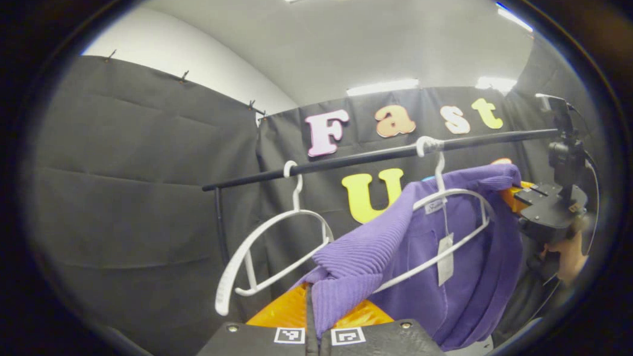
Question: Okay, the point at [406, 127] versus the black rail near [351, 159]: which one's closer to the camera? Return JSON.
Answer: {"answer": "black rail near [351, 159]"}

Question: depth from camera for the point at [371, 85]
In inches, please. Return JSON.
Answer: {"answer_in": 105.3}

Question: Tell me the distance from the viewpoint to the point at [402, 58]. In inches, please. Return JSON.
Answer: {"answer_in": 75.1}

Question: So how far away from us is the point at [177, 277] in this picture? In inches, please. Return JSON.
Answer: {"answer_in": 22.9}

